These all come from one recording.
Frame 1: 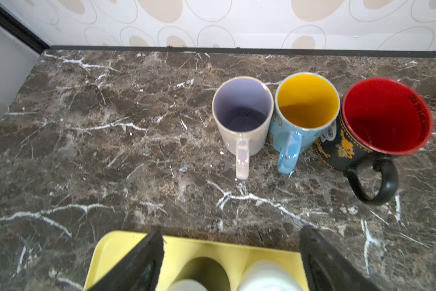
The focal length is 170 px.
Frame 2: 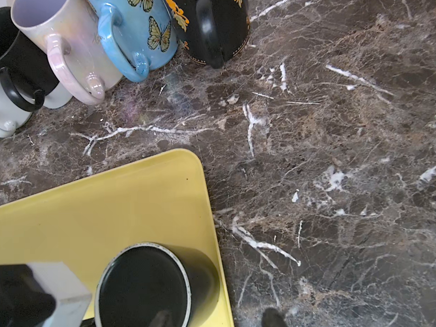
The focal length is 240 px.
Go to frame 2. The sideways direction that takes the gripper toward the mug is left.
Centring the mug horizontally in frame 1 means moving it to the left.
